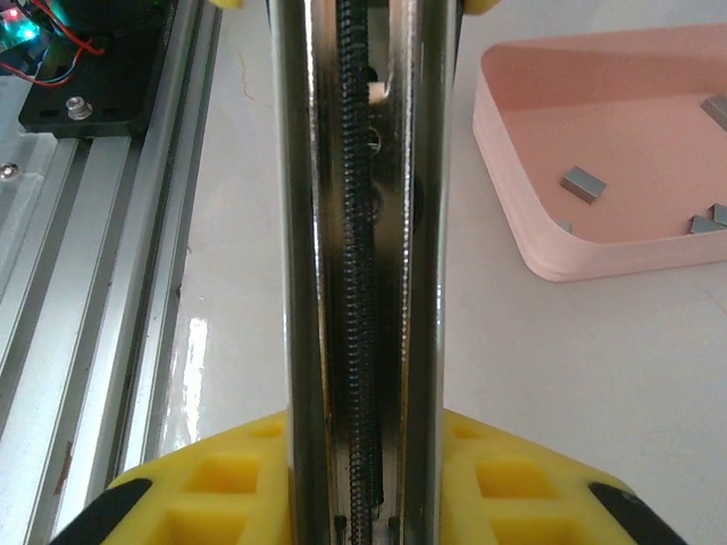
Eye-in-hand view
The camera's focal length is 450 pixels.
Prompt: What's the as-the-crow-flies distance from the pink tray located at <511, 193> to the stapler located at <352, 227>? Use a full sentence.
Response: Going straight from the pink tray located at <511, 193> to the stapler located at <352, 227> covers 17.2 cm.

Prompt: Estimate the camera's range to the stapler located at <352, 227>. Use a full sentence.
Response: Along the camera's viewing axis, the stapler located at <352, 227> is 5.7 cm out.

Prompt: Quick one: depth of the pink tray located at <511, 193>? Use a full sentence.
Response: In camera coordinates, the pink tray located at <511, 193> has a depth of 21.0 cm.

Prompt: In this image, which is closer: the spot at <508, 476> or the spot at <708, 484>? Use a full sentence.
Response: In this photo, of the spot at <508, 476> and the spot at <708, 484>, the one closer to the camera is the spot at <508, 476>.

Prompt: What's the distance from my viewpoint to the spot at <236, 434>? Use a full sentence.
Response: Seen from the camera, the spot at <236, 434> lies at a depth of 7.8 cm.

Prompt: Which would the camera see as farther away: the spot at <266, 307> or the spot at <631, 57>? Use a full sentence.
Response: Of the spot at <266, 307> and the spot at <631, 57>, the more remote from the camera is the spot at <631, 57>.

